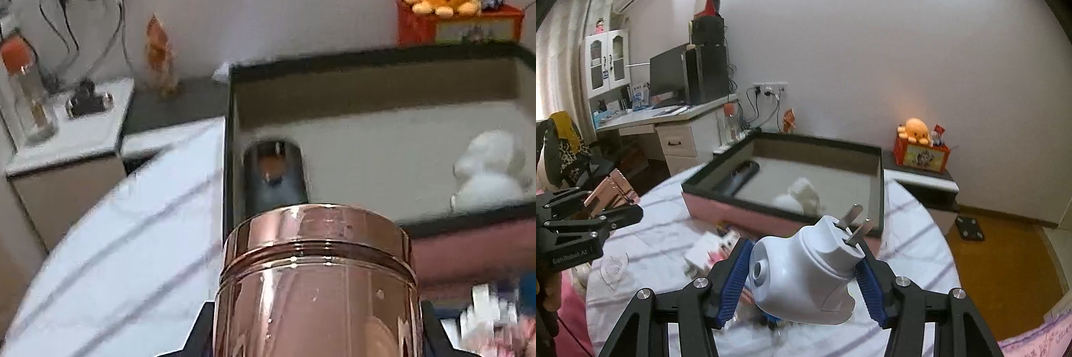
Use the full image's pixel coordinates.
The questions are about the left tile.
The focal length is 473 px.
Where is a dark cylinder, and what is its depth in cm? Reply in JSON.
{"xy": [276, 171], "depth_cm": 34.0}
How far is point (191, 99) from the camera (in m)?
1.202
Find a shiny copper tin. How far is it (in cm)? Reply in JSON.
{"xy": [317, 286], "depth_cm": 8.9}
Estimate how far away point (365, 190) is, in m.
0.339
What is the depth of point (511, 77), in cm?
43.0
